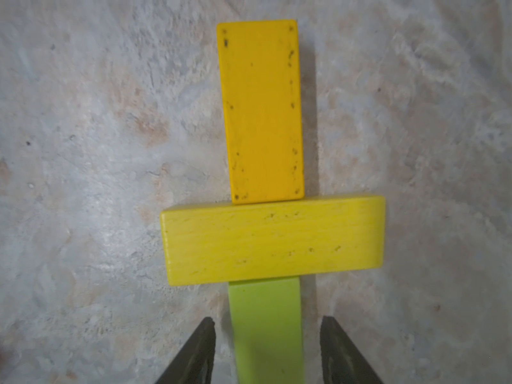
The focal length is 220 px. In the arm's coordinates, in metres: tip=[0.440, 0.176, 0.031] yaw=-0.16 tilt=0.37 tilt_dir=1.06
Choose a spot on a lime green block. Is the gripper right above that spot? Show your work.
Lime green block: at (267, 332)
Spot straight below the gripper: (268, 326)
Gap right in the picture ~ -0.001 m
Gap up in the picture ~ -0.002 m
Picture right, in the arm's axes = (cos(yaw), sin(yaw)) = (cos(-0.16), sin(-0.16)) = (0.987, -0.159)
Picture up, in the arm's axes = (-sin(yaw), cos(yaw)) = (0.159, 0.987)
Move = gap right * picture right + gap up * picture up = -0.001 * (0.987, -0.159) + (-0.002) * (0.159, 0.987) = (-0.001, -0.002) m
Target = tip + move = (0.440, 0.176) + (-0.001, -0.002) = (0.439, 0.174) m
Length of the move = sqrt((-0.001)**2 + (-0.002)**2) = 0.002 m
Lined up (within 0.02 m)? 0.002 < 0.02, so yes
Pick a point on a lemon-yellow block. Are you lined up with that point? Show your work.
Lemon-yellow block: at (273, 239)
Spot straight below the gripper: (268, 326)
Gap right in the picture ~ 0.001 m
Gap up in the picture ~ 0.037 m
Picture right, in the arm's axes = (cos(yaw), sin(yaw)) = (cos(-0.16), sin(-0.16)) = (0.987, -0.159)
Picture up, in the arm's axes = (-sin(yaw), cos(yaw)) = (0.159, 0.987)
Move = gap right * picture right + gap up * picture up = 0.001 * (0.987, -0.159) + 0.037 * (0.159, 0.987) = (0.007, 0.036) m
Target = tip + move = (0.440, 0.176) + (0.007, 0.036) = (0.447, 0.212) m
Length of the move = sqrt(0.007**2 + 0.036**2) = 0.037 m
Lined up (within 0.02 m)? 0.037 >= 0.02, so no
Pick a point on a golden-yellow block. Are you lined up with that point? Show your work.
Golden-yellow block: at (261, 109)
Spot straight below the gripper: (268, 326)
Gap right in the picture ~ -0.004 m
Gap up in the picture ~ 0.086 m
Picture right, in the arm's axes = (cos(yaw), sin(yaw)) = (cos(-0.16), sin(-0.16)) = (0.987, -0.159)
Picture up, in the arm's axes = (-sin(yaw), cos(yaw)) = (0.159, 0.987)
Move = gap right * picture right + gap up * picture up = -0.004 * (0.987, -0.159) + 0.086 * (0.159, 0.987) = (0.010, 0.086) m
Target = tip + move = (0.440, 0.176) + (0.010, 0.086) = (0.450, 0.262) m
Length of the move = sqrt(0.010**2 + 0.086**2) = 0.087 m
Lined up (within 0.02 m)? 0.087 >= 0.02, so no
